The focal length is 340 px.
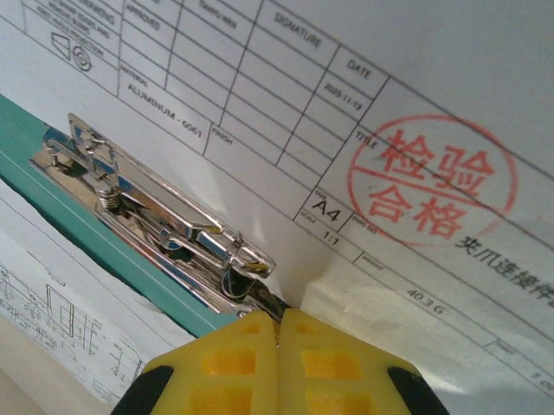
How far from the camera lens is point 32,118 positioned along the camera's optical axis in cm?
10.2

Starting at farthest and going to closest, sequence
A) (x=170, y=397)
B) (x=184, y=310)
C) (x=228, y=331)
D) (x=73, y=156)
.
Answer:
1. (x=184, y=310)
2. (x=73, y=156)
3. (x=228, y=331)
4. (x=170, y=397)

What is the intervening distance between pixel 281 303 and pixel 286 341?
0.019m

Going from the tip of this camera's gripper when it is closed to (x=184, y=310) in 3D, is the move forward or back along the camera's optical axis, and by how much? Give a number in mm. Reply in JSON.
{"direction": "forward", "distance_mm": 28}

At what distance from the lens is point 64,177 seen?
10.5 centimetres

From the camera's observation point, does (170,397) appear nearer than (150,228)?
Yes

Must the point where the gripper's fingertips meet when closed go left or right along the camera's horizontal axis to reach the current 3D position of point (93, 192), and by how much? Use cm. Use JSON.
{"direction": "left", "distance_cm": 5.9}

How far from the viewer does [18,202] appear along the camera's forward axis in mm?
137

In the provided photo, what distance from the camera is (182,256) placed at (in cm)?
10.3

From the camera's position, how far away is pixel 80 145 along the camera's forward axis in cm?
9.6

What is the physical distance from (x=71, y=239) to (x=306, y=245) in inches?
4.20

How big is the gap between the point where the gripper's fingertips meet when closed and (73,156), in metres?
0.078

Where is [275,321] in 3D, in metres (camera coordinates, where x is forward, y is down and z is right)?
(0.090, 0.030, 0.000)

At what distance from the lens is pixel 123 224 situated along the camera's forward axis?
0.106 meters

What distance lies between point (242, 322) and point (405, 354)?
40 mm

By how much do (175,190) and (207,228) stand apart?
1.3 centimetres

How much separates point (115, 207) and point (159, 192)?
2.1 centimetres

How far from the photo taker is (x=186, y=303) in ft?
0.391

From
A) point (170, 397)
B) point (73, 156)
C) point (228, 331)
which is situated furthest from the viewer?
point (73, 156)

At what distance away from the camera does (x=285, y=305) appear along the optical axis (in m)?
0.092

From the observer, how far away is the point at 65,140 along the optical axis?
0.098m

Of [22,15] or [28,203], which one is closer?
[22,15]

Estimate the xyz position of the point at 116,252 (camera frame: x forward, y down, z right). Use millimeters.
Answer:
(125, 16, -59)

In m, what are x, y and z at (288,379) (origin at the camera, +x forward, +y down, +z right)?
(0.060, 0.031, 0.002)

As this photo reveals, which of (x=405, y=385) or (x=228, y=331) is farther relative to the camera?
(x=228, y=331)

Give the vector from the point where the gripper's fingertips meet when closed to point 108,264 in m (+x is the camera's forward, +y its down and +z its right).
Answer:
(0.038, -0.011, -0.066)

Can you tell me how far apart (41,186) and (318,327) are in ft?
0.357
